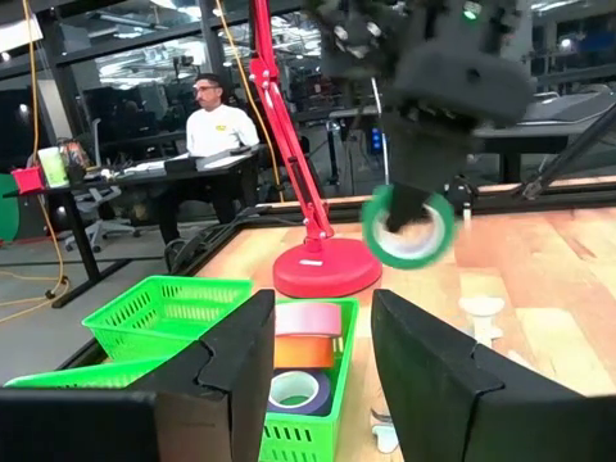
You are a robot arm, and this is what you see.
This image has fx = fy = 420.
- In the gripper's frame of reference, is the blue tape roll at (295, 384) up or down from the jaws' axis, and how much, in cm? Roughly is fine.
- 17cm down
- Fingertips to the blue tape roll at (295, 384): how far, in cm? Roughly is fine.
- 25cm
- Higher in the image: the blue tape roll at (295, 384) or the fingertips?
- the fingertips
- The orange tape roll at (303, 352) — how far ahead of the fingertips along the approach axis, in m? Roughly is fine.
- 0.20m
